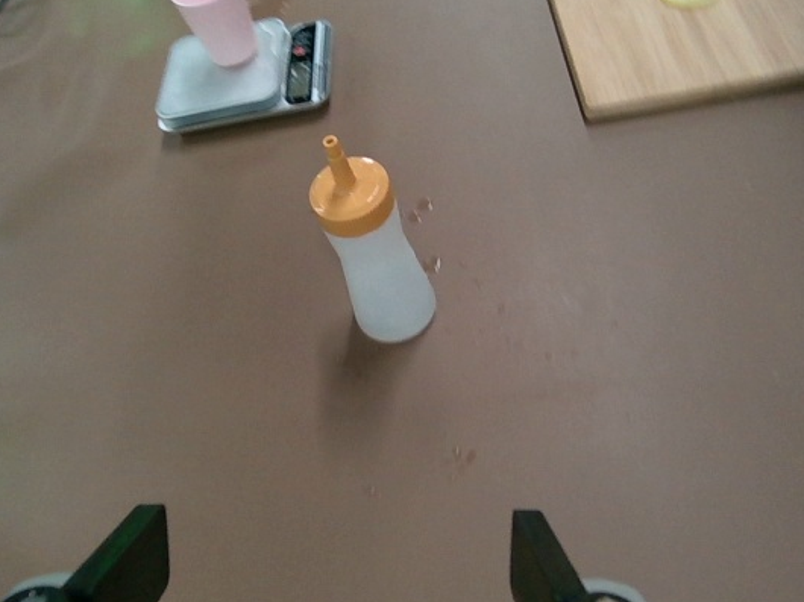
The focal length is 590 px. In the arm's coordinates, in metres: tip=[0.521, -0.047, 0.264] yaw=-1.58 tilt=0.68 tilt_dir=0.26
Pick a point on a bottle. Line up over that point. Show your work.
Bottle: pixel (351, 194)
Where the gripper would land: (450, 594)
Offset right in the picture ≈ -0.030 m
Offset up in the picture ≈ 0.218 m
Picture right, in the arm's axes = (cos(yaw), sin(yaw)) = (cos(-1.58), sin(-1.58)) = (-0.009, -1.000)
Picture up, in the arm's axes = (-sin(yaw), cos(yaw)) = (1.000, -0.009)
Move = offset right × picture right + offset up × picture up = -0.030 × (-0.009, -1.000) + 0.218 × (1.000, -0.009) = (0.218, 0.028) m
Goal = tip + move = (0.521, -0.047) + (0.218, 0.028) = (0.739, -0.019) m
Length of the move = √(0.218² + 0.028²) = 0.220 m
Lined up before moving (within 0.02 m)? 0.220 ≥ 0.02, so no
